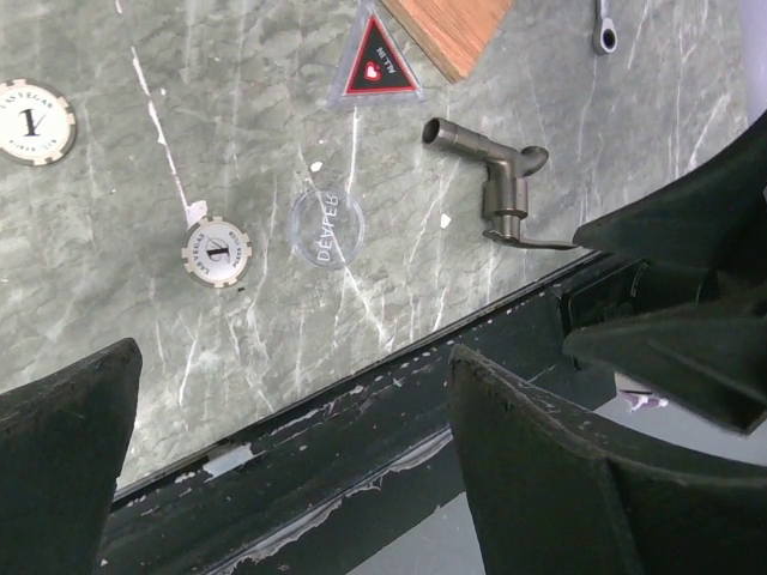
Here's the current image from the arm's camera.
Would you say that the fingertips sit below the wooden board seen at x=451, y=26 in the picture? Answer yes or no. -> Yes.
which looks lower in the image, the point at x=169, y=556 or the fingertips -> The point at x=169, y=556.
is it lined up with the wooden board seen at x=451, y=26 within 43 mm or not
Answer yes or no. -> No.
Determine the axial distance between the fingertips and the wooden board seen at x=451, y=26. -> 10.6 in.
